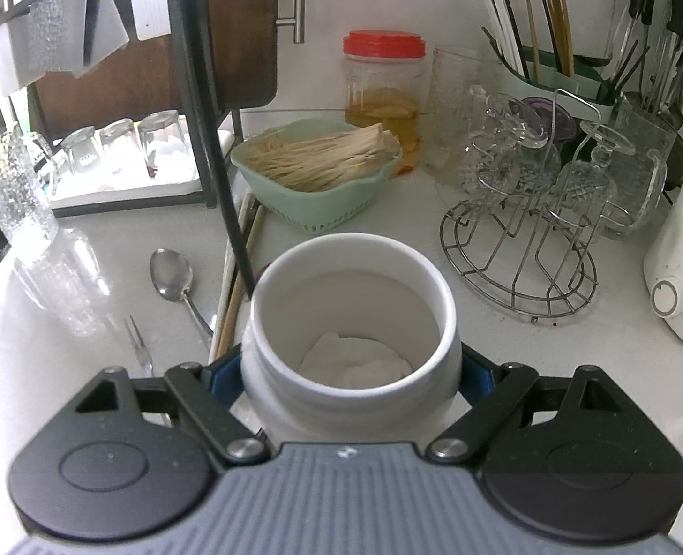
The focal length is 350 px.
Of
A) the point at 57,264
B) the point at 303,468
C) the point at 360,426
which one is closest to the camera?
the point at 303,468

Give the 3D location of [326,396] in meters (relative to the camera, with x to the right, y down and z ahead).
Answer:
(-0.004, 0.029, 0.079)

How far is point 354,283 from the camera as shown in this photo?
131 millimetres

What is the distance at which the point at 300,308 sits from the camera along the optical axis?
12.8 centimetres

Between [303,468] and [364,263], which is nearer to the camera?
[303,468]

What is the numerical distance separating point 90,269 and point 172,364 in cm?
16.6

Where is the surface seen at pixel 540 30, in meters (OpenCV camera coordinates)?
(0.259, -0.320, 0.308)

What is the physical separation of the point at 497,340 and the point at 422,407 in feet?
0.601

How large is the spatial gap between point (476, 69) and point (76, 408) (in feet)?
1.401

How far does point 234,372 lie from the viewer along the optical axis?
0.342 feet

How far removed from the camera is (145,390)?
3.08 inches

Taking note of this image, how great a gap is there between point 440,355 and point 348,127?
327mm

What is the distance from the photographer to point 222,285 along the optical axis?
272mm

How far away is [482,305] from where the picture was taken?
0.267 metres

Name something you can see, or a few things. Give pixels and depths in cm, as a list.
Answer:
- thin dark utensil (549, 23): 27.2 cm
- white jar (350, 322): 14.2 cm
- white desk (507, 350): 23.7 cm

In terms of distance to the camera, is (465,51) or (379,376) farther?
(465,51)

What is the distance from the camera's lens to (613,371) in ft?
0.703

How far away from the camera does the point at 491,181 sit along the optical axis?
10.79 inches
